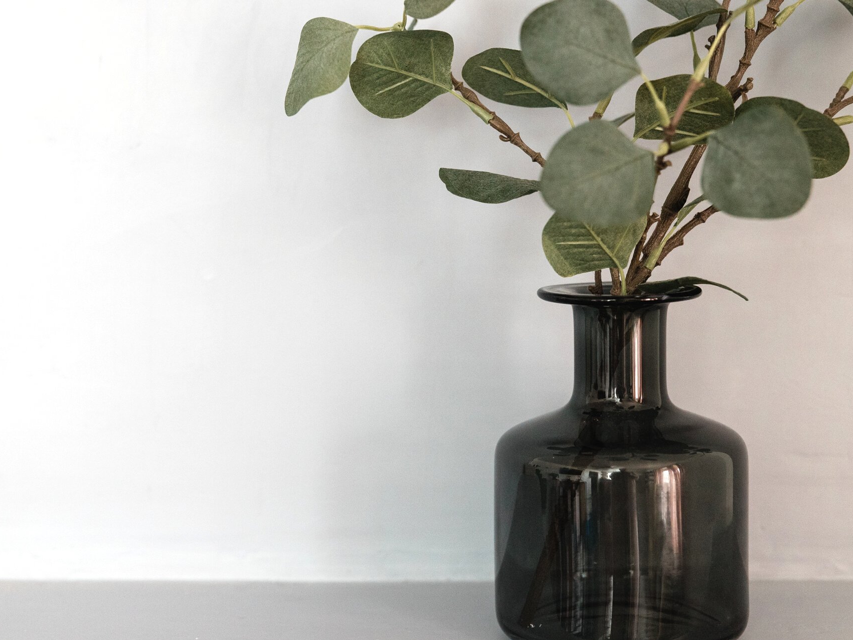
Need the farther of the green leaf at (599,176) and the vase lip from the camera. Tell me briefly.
Farther: the vase lip
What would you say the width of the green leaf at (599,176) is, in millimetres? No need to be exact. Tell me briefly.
Approximately 53 mm.
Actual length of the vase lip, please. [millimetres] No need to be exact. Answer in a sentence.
That's around 94 mm.
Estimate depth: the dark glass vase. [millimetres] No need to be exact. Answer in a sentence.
It's roughly 773 mm from the lens.
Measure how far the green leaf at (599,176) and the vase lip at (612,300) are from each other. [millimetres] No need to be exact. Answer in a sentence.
My estimate is 148 mm.
